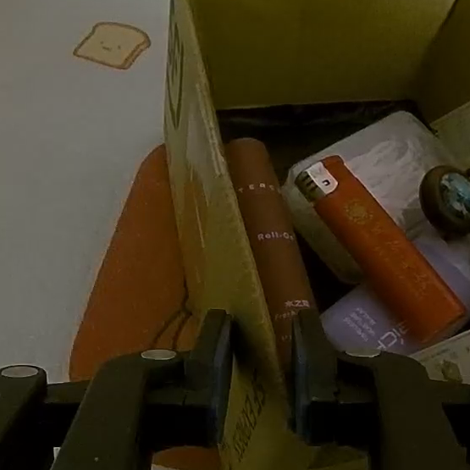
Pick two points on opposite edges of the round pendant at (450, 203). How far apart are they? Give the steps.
Actual span ≈ 3.1 cm
Edge pixels: (433, 168), (466, 234)
Span in the image = √((466 − 433)² + (234 − 168)²) = 74 px
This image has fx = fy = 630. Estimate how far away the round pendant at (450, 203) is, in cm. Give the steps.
Distance from the camera = focal length × actual span ÷ span in the image = 630 × 3.1 ÷ 74 = 26.4 cm
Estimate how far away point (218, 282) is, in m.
0.182
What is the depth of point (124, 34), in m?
0.388
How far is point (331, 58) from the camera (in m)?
0.311
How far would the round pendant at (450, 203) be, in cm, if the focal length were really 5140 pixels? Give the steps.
Distance from the camera = focal length × actual span ÷ span in the image = 5140 × 3.1 ÷ 74 = 215.3 cm
